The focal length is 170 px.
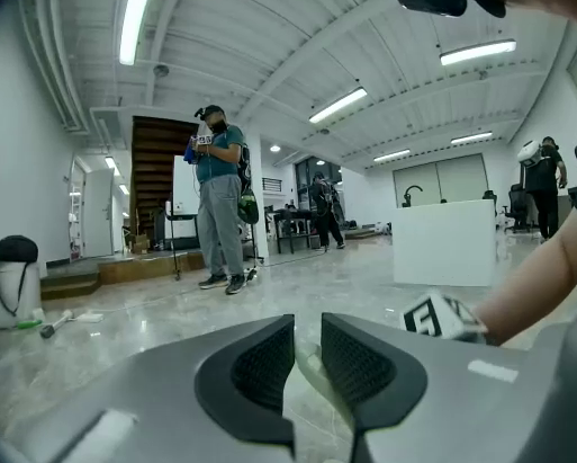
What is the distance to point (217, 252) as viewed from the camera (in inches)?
64.48

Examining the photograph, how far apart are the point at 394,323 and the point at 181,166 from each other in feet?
9.496

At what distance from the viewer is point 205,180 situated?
4.802ft

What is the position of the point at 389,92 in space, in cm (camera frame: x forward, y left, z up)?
(231.0, -180.0, 261.4)

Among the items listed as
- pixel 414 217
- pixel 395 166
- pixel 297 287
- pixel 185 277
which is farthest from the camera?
pixel 395 166

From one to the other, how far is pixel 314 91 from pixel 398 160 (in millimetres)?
4099

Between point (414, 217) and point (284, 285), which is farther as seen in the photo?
point (284, 285)

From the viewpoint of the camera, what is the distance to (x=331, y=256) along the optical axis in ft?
8.713

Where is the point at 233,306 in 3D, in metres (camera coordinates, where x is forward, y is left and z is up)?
(1.086, 0.383, -0.510)

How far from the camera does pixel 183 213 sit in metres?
2.172

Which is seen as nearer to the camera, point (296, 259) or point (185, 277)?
point (185, 277)

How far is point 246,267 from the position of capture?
7.781 ft

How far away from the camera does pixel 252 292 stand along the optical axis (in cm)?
134.6

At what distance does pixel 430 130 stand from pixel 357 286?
486.5 centimetres

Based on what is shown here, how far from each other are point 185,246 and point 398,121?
5499 mm

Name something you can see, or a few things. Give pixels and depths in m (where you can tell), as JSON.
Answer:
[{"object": "person", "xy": [221, 195], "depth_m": 1.433}, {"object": "white ceiling", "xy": [282, 19]}]

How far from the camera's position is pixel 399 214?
1.074 metres

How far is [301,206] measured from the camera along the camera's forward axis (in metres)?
5.815
